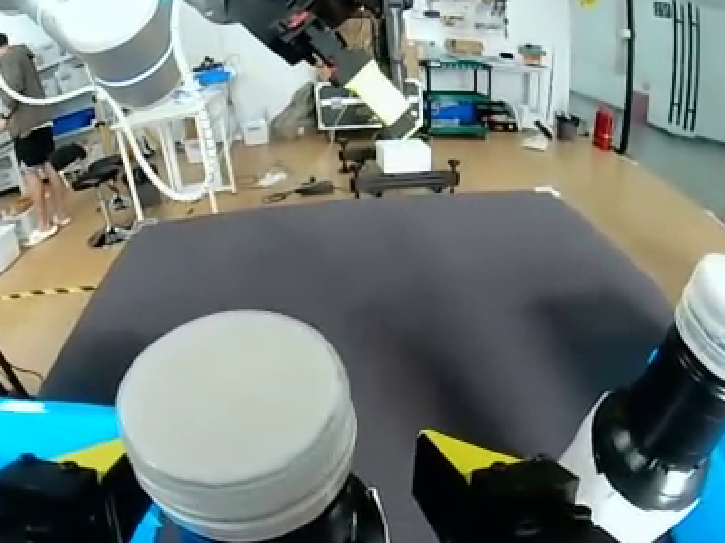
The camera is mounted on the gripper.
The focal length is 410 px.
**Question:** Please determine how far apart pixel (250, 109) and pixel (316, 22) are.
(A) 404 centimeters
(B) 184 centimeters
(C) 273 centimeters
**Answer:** A

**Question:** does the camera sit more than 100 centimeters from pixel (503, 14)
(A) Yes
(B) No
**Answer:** A

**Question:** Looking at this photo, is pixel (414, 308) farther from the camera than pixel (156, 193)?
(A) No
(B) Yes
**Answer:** A

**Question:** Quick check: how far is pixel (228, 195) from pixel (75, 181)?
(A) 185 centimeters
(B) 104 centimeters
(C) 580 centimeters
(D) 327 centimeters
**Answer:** B

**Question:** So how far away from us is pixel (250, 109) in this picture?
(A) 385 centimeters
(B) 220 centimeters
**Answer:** A

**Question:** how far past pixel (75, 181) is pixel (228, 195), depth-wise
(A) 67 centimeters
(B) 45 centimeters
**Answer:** A

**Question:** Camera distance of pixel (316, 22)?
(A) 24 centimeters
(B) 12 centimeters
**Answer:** A

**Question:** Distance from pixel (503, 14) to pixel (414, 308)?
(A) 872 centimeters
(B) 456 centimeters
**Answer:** B

